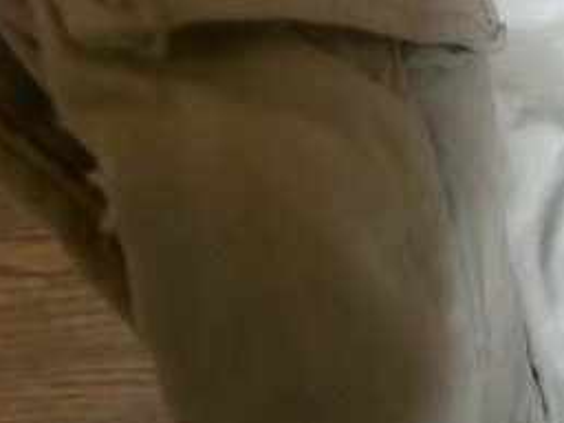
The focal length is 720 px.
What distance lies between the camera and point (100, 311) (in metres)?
0.258

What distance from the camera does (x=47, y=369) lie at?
0.267 meters

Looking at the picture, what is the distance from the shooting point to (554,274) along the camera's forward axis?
0.217 metres

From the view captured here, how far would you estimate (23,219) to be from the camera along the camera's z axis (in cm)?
24.8

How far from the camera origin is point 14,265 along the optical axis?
0.835 feet

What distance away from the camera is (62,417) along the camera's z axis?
0.274m

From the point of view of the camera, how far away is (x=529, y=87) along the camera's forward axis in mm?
212

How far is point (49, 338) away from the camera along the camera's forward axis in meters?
0.263

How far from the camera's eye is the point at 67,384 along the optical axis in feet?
0.883
